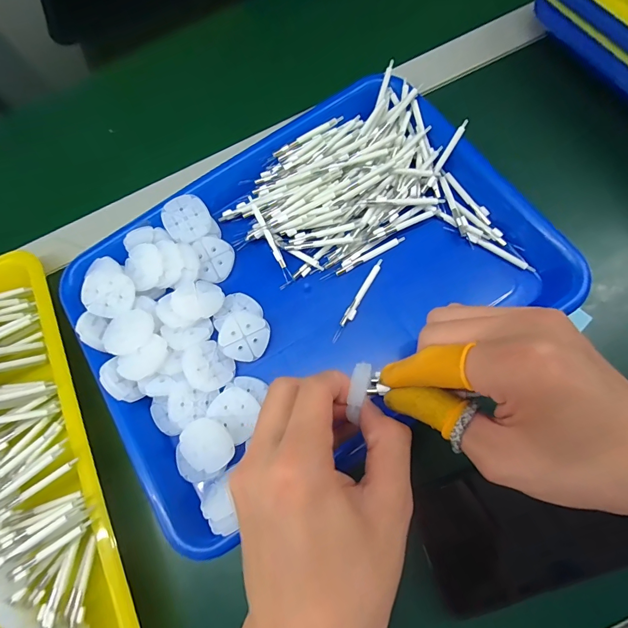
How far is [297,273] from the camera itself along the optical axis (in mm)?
298

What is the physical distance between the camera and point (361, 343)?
0.914ft

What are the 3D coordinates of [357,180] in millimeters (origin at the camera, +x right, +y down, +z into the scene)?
(33, -101, 289)

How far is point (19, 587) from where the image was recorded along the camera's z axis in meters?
0.24

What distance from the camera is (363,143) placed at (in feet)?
1.01

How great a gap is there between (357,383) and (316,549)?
3.50 inches

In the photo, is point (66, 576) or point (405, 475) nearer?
point (405, 475)

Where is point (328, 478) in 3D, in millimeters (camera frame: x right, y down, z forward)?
(6, 69, 159)

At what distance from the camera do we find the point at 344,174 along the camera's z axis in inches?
11.70

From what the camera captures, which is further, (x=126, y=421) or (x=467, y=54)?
(x=467, y=54)

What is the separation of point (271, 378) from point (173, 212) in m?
0.15

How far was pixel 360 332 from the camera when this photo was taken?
0.28 m

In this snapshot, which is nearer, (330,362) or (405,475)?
(405,475)

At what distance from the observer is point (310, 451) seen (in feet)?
0.52

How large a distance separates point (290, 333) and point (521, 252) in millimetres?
186

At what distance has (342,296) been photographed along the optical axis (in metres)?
0.29

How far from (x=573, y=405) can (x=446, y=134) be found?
0.24m

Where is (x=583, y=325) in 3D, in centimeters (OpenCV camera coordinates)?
(19.4, 0.9, 27.3)

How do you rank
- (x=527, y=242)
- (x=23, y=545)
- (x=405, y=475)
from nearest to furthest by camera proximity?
(x=405, y=475), (x=23, y=545), (x=527, y=242)

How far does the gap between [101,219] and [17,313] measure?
0.11 m

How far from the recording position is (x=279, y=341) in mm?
286

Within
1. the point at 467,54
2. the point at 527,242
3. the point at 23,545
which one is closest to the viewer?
the point at 23,545

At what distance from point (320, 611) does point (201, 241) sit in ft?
0.81
